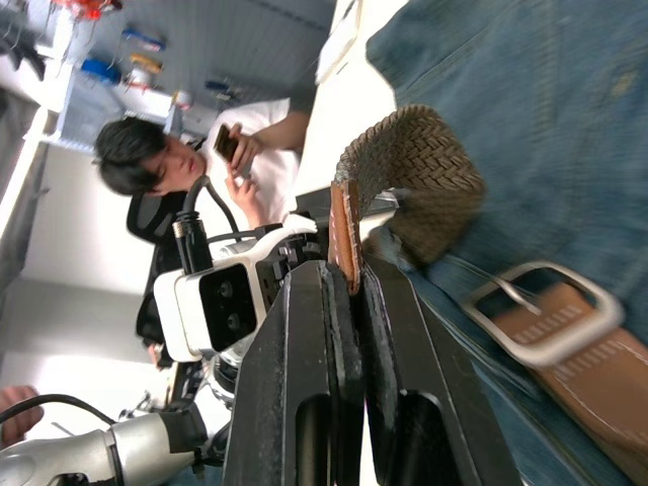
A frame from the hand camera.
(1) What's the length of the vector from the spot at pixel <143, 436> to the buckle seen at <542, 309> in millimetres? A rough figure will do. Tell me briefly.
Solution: It's about 304 mm.
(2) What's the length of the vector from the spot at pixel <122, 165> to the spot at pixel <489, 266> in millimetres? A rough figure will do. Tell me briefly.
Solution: It's about 909 mm.
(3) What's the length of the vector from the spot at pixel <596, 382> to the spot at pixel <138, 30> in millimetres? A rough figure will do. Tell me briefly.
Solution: It's about 1108 mm.
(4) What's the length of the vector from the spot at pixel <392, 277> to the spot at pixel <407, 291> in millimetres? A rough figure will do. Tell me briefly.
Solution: It's about 5 mm.
